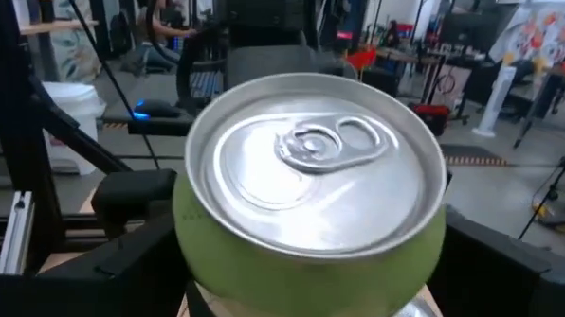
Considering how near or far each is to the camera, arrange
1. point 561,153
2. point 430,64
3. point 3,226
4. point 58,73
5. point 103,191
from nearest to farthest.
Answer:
point 103,191, point 3,226, point 58,73, point 561,153, point 430,64

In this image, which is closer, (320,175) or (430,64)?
(320,175)

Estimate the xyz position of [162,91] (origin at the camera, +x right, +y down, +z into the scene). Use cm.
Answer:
(-39.2, -22.0, 99.5)

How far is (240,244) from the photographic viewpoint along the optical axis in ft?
0.20

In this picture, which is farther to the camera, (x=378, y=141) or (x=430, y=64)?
(x=430, y=64)

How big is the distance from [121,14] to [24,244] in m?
2.96

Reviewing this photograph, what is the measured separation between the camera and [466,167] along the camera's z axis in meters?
2.86

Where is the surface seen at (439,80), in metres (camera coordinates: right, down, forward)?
(1.954, -0.969, 3.847)

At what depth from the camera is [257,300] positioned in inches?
2.43

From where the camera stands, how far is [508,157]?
314.7cm

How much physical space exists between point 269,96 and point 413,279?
2.17 inches

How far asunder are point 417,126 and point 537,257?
0.04 meters

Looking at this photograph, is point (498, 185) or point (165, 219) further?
point (498, 185)

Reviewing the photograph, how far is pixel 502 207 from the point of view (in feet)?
7.45

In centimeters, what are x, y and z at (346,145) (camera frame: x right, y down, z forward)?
(1.5, -0.3, 7.5)

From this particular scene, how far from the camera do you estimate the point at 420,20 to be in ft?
13.91

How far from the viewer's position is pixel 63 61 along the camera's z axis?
3.10 m

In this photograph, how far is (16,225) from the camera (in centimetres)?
38.3

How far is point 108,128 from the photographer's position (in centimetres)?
284.7

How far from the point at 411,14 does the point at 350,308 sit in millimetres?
5032

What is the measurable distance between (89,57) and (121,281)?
4.07m

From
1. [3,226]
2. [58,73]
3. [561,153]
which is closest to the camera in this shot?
[3,226]

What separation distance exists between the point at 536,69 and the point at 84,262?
5176 mm
